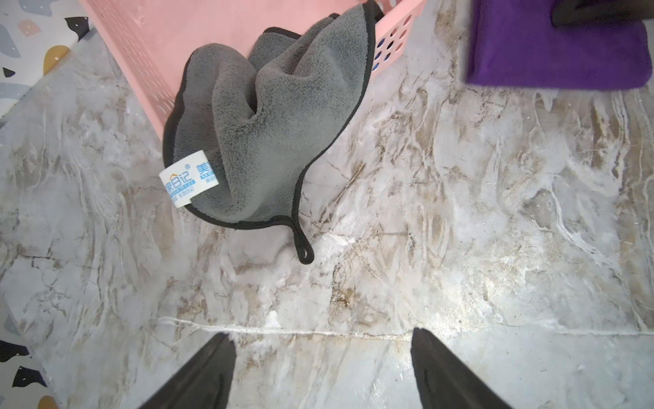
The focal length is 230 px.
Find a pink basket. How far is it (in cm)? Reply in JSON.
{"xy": [153, 31], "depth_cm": 28.8}
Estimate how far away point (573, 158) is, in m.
0.230
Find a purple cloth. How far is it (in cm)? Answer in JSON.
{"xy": [523, 53], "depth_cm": 24.1}
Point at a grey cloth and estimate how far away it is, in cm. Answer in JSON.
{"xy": [262, 111], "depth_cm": 15.8}
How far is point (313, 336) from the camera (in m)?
0.237
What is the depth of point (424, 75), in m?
0.253
